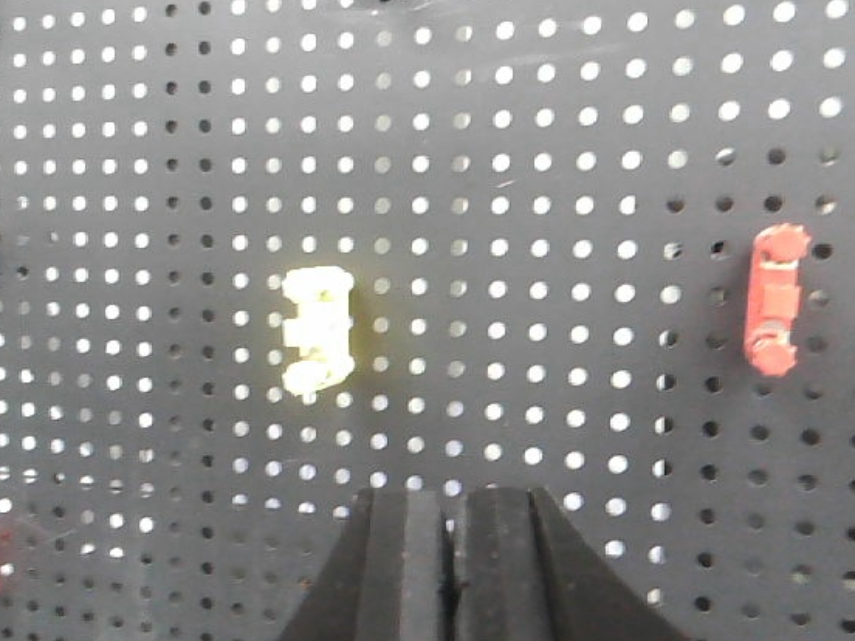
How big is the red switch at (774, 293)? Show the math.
Real size ≈ 5.1 cm
Edges: (766, 375), (782, 223)
Size in pixels = √((782 − 766)² + (375 − 223)²) = 153 px
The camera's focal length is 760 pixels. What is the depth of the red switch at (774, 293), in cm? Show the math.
Depth = focal length × real size / size in pixels = 760 × 5.1 / 153 = 25.3 cm
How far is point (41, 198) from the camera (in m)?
0.353
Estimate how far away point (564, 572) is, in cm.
8.7
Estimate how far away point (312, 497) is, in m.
0.323
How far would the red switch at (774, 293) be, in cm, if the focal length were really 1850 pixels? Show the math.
Depth = focal length × real size / size in pixels = 1850 × 5.1 / 153 = 61.7 cm
